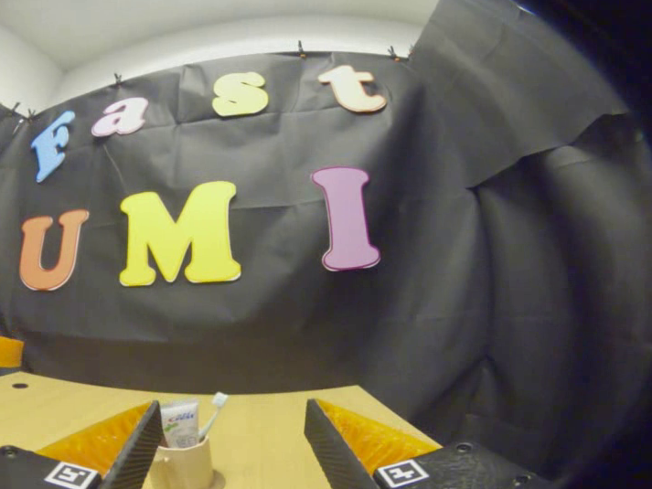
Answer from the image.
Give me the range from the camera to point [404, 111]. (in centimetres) About 89.7 centimetres from the camera.
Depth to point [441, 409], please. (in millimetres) I'd say 635 millimetres.
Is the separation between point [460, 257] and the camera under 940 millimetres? Yes
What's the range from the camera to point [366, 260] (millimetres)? It's about 740 millimetres away.
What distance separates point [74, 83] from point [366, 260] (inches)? roughly 81.7 inches
